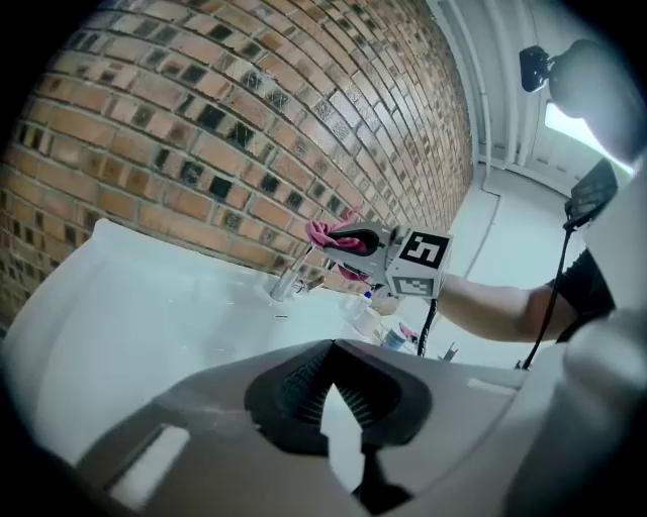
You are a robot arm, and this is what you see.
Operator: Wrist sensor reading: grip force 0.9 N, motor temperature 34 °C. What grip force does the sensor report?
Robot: The sensor reports a grip force of 0.9 N.
Operator: Give an estimate of the distance between the chrome sink faucet @ (286, 284) and point (286, 241). In cm, please.
Robot: About 12.6 cm.
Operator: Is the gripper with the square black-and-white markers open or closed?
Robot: It is closed on a cloth.
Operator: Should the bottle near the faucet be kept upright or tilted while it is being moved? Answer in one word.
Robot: Upright
Operator: Which object has the greater depth, point (270, 168) or point (311, 195)?
Robot: Point (311, 195).
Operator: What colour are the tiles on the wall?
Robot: Tan and brown, with some dark ones
Operator: Now find how far point (369, 277) is from point (214, 198). In cm, please.
Robot: About 36.7 cm.
